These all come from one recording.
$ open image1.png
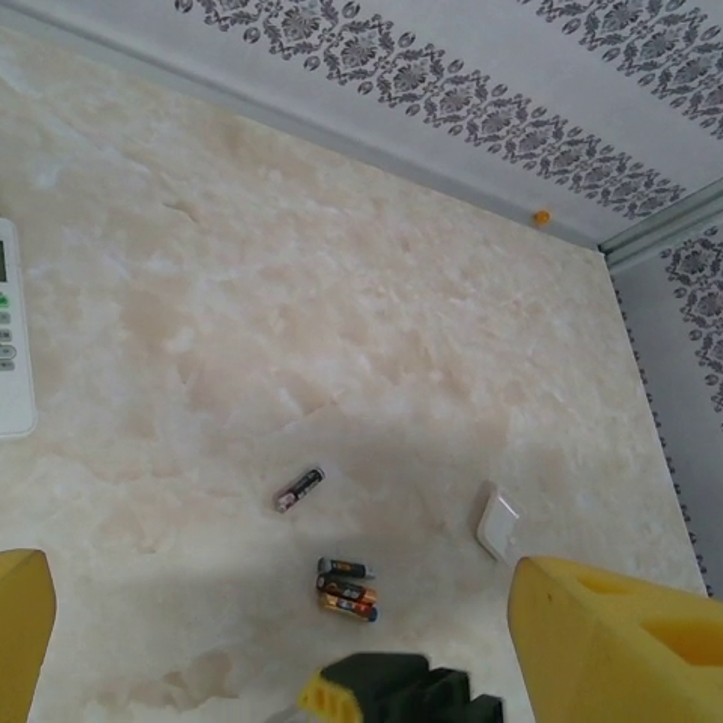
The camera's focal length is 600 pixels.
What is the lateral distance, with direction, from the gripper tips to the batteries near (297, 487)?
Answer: Looks like 11mm to the right.
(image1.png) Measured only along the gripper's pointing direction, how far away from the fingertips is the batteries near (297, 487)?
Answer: 254mm along the approach axis.
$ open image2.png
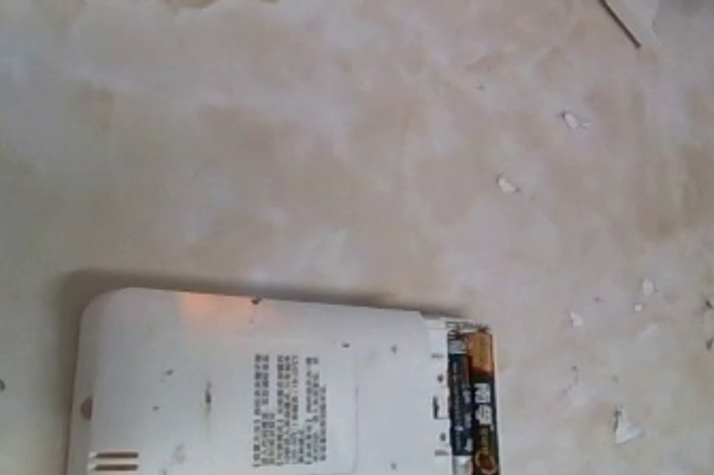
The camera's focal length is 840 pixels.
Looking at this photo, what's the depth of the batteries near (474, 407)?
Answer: It's 244mm away.
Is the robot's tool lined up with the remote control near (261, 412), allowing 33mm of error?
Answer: Nope
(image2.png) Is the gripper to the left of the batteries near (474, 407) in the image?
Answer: Yep
